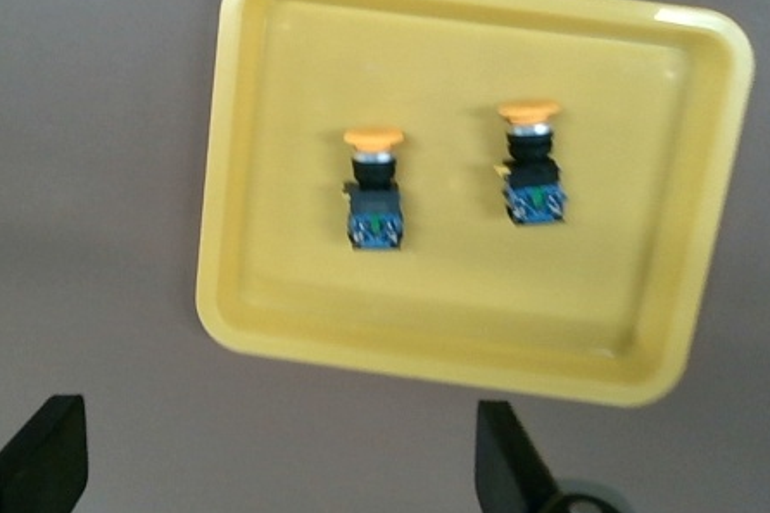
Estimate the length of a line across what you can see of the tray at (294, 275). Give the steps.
Real span ~ 33.4 cm
Edges: (207, 149), (721, 215)
Apparent span = sqrt((721 - 207)**2 + (215 - 149)**2) = 518 px
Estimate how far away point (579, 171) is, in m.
0.455
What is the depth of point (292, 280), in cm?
48.4
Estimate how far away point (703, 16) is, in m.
0.409
